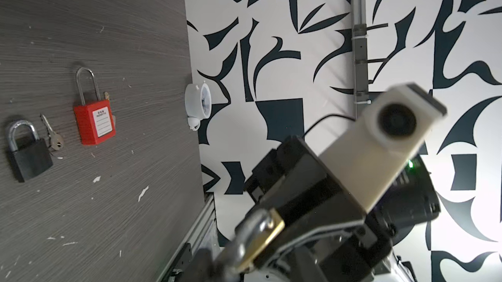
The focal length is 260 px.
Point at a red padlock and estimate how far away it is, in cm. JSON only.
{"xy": [94, 113], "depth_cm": 31.2}
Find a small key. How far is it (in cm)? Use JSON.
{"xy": [55, 139], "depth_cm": 28.0}
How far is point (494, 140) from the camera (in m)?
0.666
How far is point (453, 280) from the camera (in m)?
0.727
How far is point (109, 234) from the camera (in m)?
0.355
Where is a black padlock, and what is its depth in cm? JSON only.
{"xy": [32, 158], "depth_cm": 24.4}
